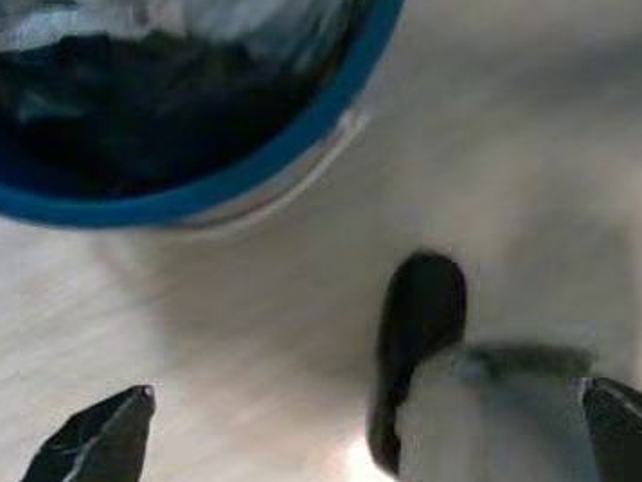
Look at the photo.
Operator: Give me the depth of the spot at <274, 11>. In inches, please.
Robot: about 18.0 in
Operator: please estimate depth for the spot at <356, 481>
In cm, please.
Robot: about 64.6 cm
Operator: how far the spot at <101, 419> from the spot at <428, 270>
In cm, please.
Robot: about 54.7 cm
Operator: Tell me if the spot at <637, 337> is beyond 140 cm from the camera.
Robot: nope
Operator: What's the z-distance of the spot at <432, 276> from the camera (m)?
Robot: about 0.626 m
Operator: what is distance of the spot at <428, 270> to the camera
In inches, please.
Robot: about 24.8 in
